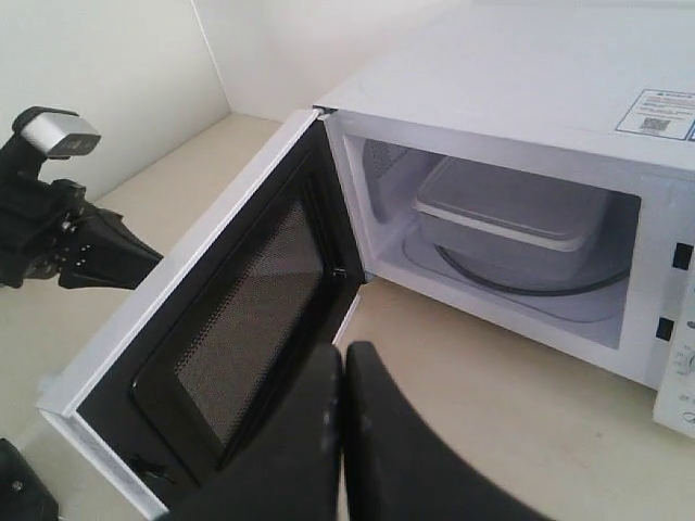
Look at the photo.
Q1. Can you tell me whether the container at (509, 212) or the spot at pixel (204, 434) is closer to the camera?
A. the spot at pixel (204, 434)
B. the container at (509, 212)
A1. A

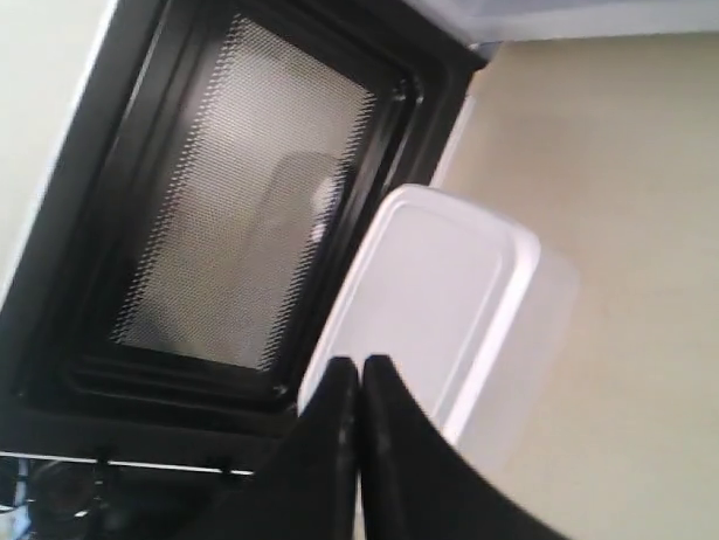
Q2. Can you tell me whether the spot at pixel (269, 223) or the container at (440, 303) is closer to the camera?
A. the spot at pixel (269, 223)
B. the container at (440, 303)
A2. B

